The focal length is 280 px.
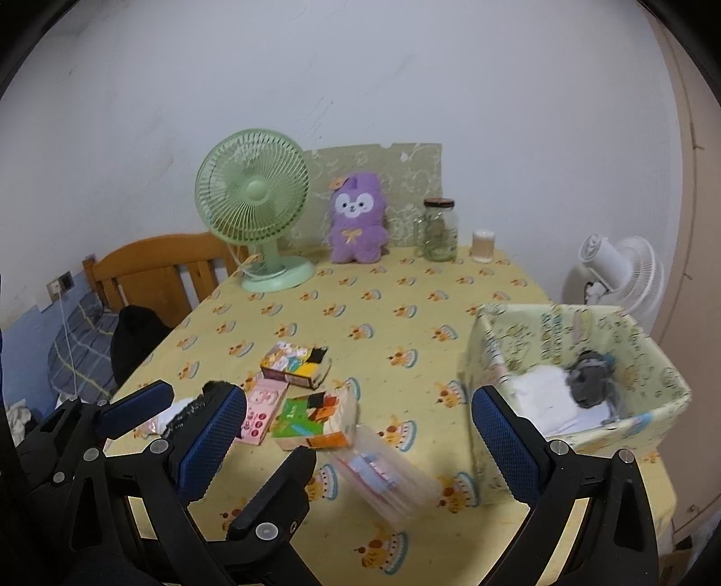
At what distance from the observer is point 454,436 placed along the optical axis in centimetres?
23.4

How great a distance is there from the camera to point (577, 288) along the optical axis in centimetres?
71.5

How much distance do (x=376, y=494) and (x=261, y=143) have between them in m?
0.512

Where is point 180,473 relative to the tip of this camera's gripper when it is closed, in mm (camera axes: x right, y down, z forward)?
(-52, 10, -73)

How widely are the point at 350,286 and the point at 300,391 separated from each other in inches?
11.01

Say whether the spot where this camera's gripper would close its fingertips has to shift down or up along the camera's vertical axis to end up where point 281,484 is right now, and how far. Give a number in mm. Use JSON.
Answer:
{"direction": "down", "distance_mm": 26}

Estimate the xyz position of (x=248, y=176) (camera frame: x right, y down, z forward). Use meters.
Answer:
(-0.188, -0.226, 0.410)

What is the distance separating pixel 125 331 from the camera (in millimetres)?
645

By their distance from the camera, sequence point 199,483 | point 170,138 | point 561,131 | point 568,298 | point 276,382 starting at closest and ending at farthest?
point 199,483
point 276,382
point 561,131
point 170,138
point 568,298

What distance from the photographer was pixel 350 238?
24.39 inches

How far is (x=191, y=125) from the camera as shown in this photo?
579 millimetres

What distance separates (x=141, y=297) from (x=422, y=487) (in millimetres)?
1173

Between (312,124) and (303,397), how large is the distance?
65.0cm

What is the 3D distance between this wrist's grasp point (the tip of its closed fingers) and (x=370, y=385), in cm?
18.7

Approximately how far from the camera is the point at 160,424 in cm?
24.0

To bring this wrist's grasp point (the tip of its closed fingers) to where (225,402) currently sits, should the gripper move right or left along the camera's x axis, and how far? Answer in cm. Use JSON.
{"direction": "left", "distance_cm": 5.1}

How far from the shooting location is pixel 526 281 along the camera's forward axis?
1.650 ft

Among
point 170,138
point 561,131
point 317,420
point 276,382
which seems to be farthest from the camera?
point 170,138

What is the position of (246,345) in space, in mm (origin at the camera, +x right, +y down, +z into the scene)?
(-169, 55, 395)

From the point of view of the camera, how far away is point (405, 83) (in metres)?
0.513

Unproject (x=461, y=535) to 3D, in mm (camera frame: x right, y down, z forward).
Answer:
(78, 171, 146)

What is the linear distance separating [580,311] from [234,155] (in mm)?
541

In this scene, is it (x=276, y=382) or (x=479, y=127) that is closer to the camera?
(x=276, y=382)

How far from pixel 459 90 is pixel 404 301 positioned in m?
0.563

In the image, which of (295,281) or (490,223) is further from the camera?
(490,223)

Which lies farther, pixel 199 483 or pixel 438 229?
pixel 438 229

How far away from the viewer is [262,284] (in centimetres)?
56.1
